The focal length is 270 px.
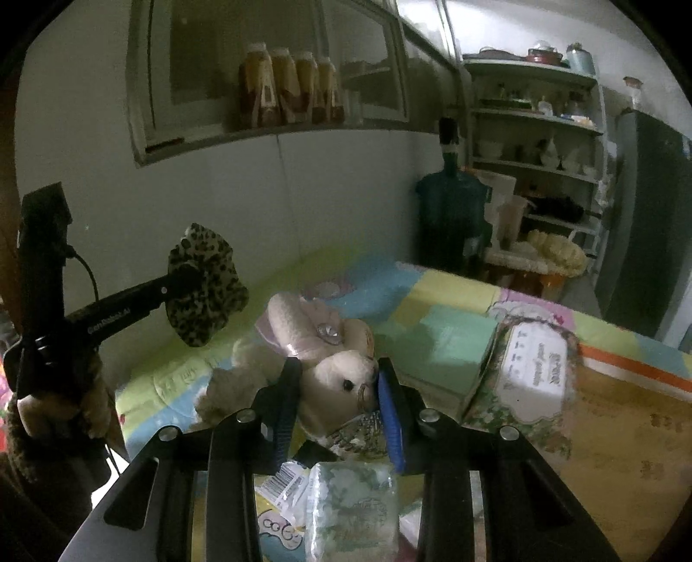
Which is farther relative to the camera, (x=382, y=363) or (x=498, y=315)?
(x=498, y=315)

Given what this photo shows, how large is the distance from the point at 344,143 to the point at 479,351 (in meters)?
0.570

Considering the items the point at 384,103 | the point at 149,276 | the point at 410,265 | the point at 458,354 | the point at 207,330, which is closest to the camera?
the point at 458,354

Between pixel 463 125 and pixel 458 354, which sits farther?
pixel 463 125

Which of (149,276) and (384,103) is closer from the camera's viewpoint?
(149,276)

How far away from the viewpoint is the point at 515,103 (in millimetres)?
1101

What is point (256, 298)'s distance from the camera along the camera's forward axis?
1.419 feet

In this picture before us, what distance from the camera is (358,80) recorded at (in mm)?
672

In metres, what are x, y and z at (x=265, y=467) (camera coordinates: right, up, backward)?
(-0.022, -0.051, -0.064)

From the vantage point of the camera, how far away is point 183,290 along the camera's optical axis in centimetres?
18.1

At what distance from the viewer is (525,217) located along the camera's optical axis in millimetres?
1446

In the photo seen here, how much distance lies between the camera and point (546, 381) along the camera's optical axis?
0.145m

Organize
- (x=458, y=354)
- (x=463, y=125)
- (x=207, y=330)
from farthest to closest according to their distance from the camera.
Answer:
(x=463, y=125)
(x=207, y=330)
(x=458, y=354)

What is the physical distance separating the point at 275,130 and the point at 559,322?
55.4 centimetres

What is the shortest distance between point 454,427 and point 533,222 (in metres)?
1.964

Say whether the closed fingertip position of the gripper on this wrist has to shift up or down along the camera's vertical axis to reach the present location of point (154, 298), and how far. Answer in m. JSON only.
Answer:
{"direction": "up", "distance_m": 0.034}

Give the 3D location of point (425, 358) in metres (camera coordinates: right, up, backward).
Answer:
(0.062, -0.046, -0.184)

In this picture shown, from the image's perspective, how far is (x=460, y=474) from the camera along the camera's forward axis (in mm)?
50

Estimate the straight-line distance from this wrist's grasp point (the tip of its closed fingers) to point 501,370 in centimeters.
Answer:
12.9

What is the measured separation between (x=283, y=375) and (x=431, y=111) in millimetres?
1596

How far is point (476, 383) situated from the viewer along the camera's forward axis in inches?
6.15

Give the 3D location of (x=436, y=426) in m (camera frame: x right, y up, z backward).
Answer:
(0.029, -0.040, -0.071)

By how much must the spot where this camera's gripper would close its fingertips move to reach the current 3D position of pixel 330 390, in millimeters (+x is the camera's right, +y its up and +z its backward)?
(-6, -4, 22)

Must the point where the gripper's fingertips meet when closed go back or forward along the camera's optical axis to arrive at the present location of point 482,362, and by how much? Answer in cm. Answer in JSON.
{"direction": "forward", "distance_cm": 3.9}

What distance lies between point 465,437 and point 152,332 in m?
0.412

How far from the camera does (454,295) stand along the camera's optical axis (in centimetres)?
36.2

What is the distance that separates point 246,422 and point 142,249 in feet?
1.127
